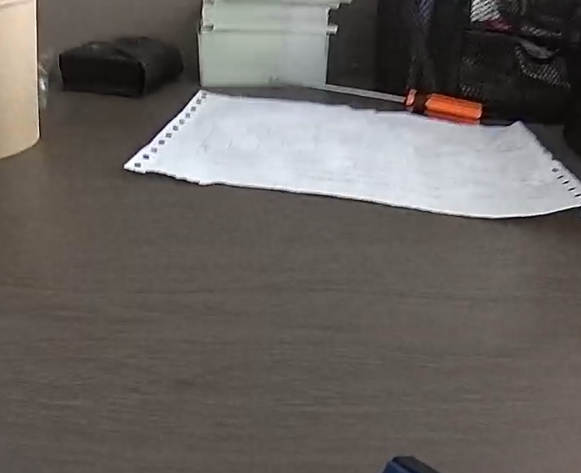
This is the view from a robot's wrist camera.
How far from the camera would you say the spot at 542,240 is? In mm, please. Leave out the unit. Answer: 287
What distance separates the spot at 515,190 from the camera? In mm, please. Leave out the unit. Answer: 328
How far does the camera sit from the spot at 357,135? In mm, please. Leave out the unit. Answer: 381
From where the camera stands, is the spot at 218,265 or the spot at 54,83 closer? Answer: spot at 218,265
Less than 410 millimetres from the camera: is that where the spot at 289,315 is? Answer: yes
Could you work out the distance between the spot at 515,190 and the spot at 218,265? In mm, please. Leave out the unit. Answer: 177
